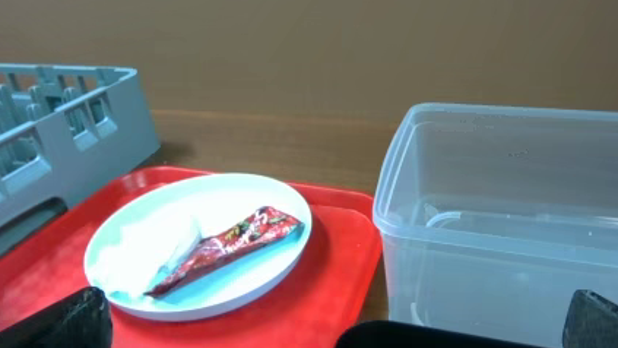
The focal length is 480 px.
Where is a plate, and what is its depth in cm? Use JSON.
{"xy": [211, 202], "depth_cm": 46.3}
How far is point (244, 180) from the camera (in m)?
0.47
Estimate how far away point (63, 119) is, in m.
0.46
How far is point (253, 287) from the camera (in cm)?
33.7
